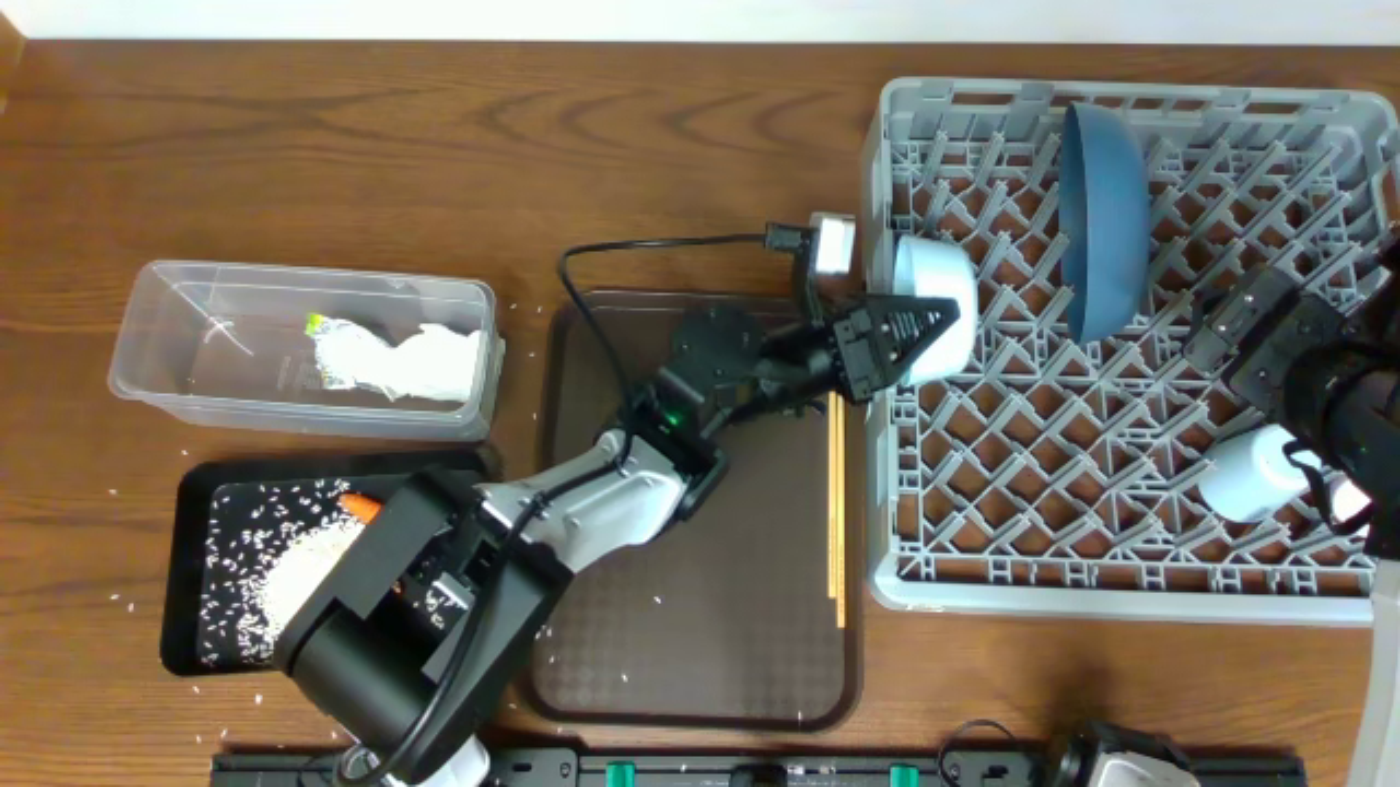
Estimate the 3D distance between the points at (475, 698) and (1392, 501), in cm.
40.3
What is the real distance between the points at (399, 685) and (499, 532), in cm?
8.3
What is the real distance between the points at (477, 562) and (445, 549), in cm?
2.0
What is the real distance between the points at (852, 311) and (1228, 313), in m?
0.22
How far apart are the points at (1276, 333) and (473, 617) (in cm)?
45.0
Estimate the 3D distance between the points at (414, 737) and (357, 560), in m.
0.09
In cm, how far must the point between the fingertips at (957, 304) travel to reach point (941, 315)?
1.5
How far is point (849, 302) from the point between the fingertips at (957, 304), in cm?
8.8
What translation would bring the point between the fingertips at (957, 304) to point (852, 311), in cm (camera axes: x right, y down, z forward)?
-8.3, 0.9, -5.4
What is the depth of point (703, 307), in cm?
61.8
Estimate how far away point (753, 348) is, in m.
0.61
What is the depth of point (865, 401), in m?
0.67
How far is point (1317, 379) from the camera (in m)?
0.52
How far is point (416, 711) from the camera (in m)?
0.45
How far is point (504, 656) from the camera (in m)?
0.46
